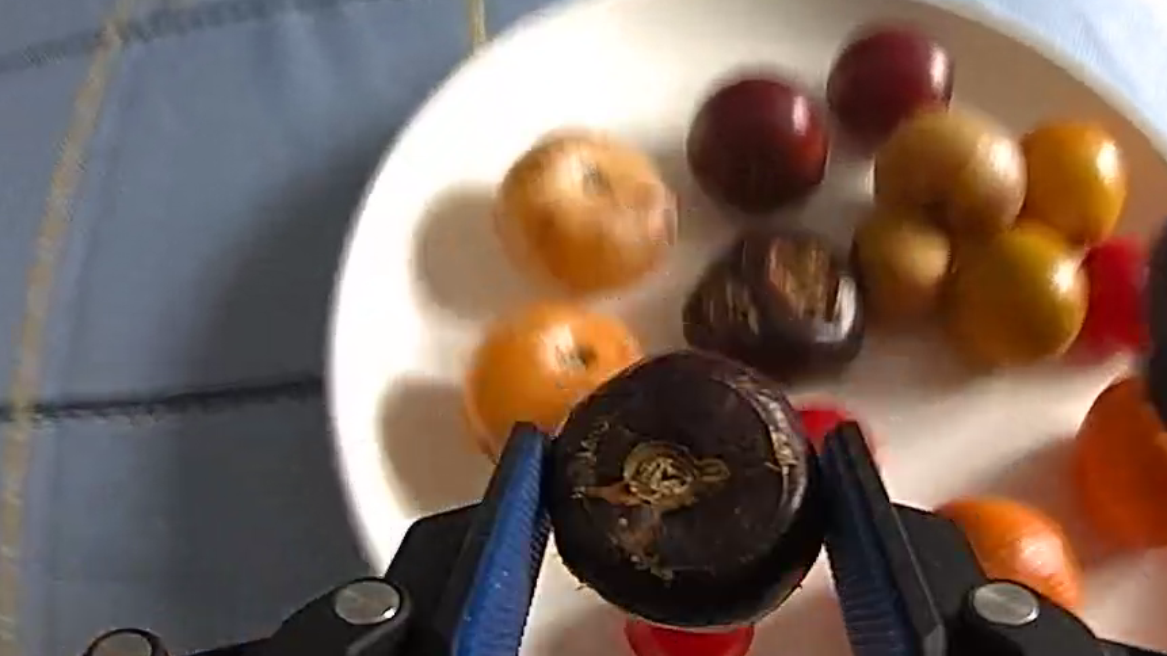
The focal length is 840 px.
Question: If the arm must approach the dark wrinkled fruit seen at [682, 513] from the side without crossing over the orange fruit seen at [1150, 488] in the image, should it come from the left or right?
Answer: Left.

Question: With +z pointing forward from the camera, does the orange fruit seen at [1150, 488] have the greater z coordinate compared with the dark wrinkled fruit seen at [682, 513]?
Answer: Yes.

